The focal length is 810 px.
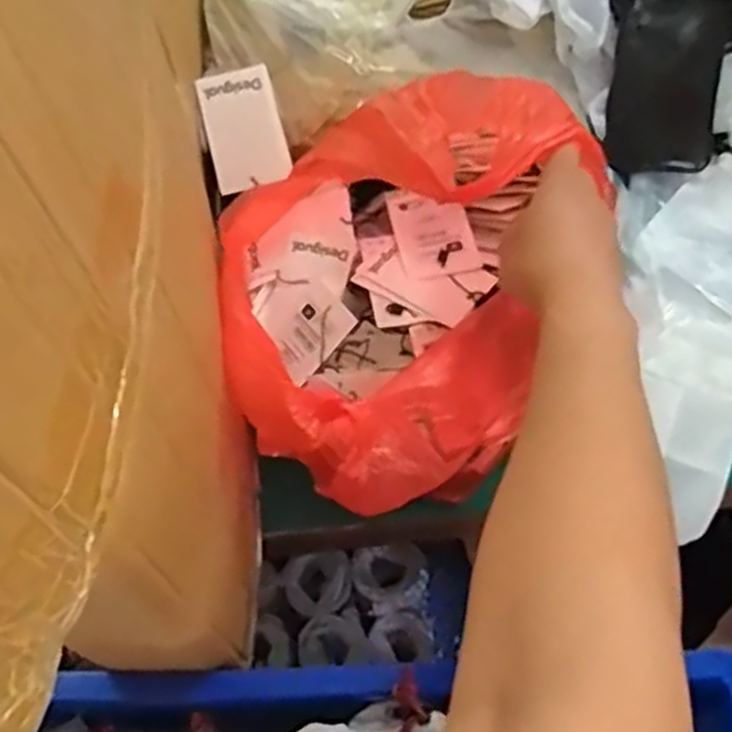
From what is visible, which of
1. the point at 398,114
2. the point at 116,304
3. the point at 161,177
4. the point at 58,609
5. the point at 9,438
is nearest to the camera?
the point at 9,438

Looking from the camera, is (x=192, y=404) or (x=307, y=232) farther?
(x=307, y=232)

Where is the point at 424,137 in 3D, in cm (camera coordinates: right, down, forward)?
(3.6, -14.2, 50.4)

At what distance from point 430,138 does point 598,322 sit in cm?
19.5

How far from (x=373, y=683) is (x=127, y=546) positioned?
0.206 meters

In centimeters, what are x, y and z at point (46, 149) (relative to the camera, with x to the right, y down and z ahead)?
(-10.7, -7.2, 27.2)

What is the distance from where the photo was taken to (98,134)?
0.324 m

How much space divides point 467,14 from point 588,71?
12.1 centimetres

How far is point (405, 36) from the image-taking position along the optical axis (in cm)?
68.1

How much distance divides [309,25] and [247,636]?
474 mm

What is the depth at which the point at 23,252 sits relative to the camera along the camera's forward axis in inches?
9.66

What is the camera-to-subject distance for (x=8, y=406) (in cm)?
23.2

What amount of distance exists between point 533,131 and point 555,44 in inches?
11.72

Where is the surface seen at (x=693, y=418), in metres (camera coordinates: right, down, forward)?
(0.247, 0.040, 0.607)

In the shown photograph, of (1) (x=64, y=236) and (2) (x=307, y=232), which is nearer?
(1) (x=64, y=236)

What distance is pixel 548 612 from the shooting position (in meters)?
0.252

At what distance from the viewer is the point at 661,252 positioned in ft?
2.115

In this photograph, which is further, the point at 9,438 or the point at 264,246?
the point at 264,246

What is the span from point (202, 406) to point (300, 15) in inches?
15.21

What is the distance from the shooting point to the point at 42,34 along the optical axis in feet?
0.921

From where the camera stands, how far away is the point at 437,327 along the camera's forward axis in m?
0.554

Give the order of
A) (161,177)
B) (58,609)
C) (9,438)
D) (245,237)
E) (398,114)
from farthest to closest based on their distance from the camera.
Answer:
(245,237) > (398,114) > (161,177) > (58,609) > (9,438)

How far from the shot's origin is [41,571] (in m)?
0.253
